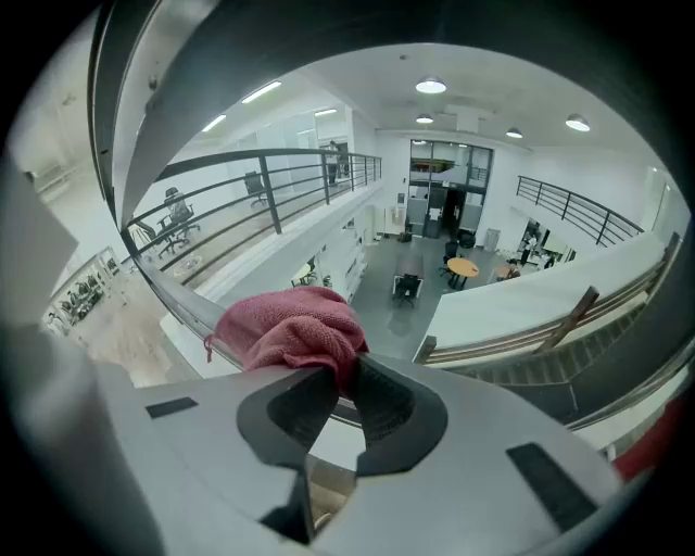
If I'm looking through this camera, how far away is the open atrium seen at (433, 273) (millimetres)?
5512 millimetres.
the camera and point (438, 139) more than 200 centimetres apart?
Yes.
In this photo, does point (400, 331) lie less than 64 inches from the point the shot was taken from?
No.
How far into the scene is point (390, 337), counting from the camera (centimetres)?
375.3 centimetres.
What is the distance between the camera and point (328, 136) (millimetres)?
5690 millimetres.
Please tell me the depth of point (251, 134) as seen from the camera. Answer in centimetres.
408.5 centimetres.
